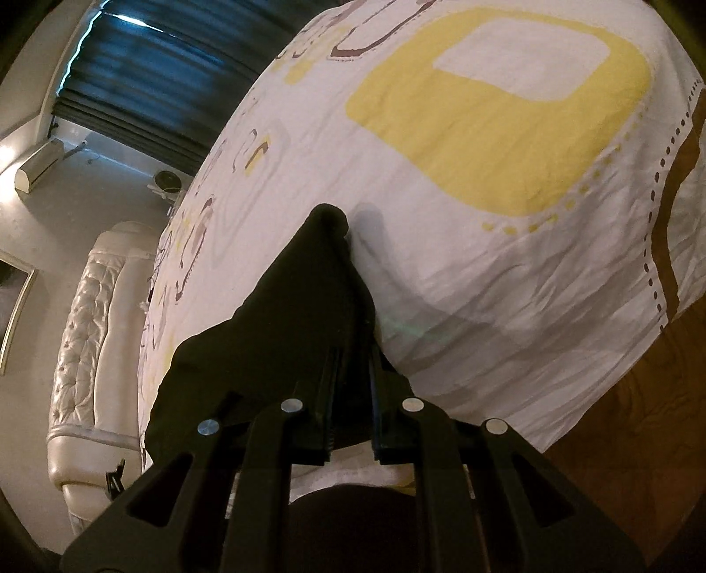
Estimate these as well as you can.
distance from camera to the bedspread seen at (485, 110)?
0.116 metres.

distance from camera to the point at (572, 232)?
0.083 metres.

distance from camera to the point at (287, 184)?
0.252 metres.

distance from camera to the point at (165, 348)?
0.572 metres.

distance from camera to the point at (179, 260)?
0.691 metres.

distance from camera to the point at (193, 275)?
0.466 metres.

